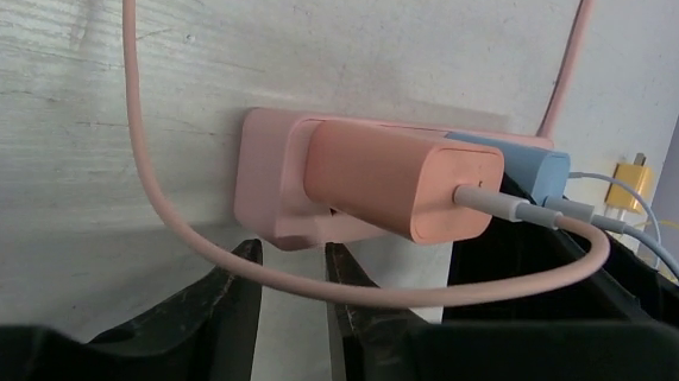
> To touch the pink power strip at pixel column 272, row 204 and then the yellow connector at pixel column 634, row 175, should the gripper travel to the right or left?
right
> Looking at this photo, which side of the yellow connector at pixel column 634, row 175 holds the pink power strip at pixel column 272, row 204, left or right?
left
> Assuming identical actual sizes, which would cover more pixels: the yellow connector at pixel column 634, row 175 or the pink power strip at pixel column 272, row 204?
the pink power strip
